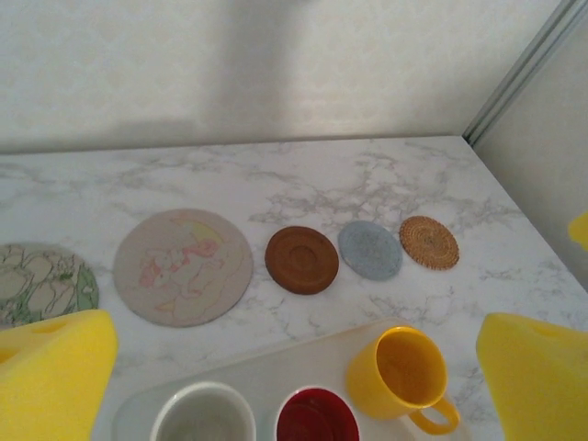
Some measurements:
Query: For a two-finger grasp, how wide is the brown coaster at pixel (425, 239)? In centimetres, please.
Result: 10.6
Query: Looking at the grey coaster at pixel (370, 250), how wide is it? In centimetres, please.
Result: 10.7
Query: Tell which is farther away: the grey coaster at pixel (370, 250) or the yellow cup at pixel (397, 377).
Result: grey coaster
Query: Checking: how far is the red cup at pixel (313, 413) from my camera right now? In centimetres, please.
Result: 39.8
